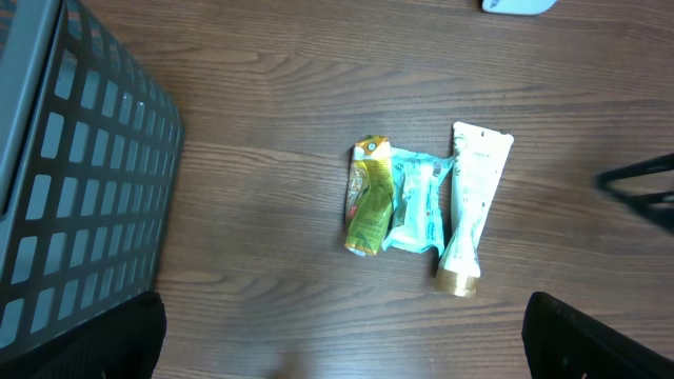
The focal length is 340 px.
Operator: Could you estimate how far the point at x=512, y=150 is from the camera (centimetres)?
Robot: 44.5 cm.
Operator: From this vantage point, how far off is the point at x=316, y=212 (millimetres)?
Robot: 434 mm.
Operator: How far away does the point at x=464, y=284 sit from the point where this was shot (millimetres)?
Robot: 380 mm.
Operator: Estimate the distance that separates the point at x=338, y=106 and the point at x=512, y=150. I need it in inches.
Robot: 9.2 in.
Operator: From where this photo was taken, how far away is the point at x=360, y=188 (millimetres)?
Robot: 415 mm.
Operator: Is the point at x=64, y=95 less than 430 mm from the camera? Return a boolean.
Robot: True
